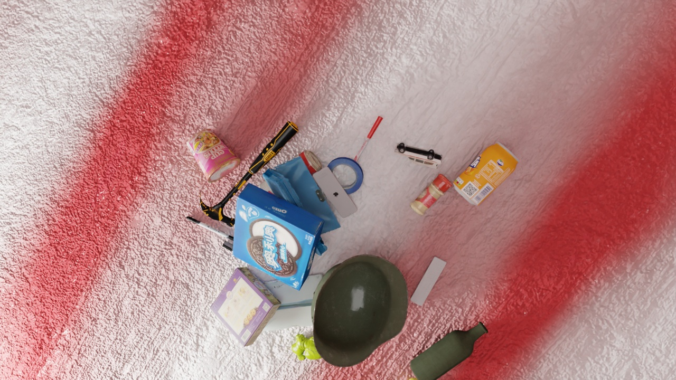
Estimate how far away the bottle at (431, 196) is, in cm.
115.5
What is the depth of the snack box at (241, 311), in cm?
124.7
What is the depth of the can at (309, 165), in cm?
118.8
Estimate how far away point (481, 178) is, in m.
1.071
